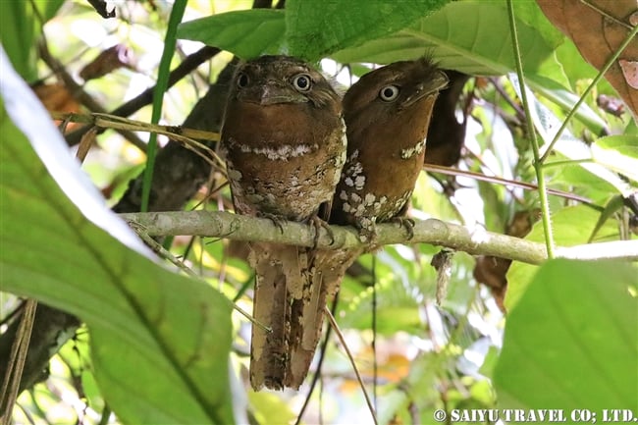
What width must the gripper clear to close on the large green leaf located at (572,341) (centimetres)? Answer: about 8.1 centimetres
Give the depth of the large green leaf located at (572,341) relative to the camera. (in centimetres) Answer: about 51.7 centimetres
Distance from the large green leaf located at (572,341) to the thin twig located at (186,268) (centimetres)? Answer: about 25.7 centimetres
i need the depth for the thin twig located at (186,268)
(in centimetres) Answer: about 66.6 centimetres
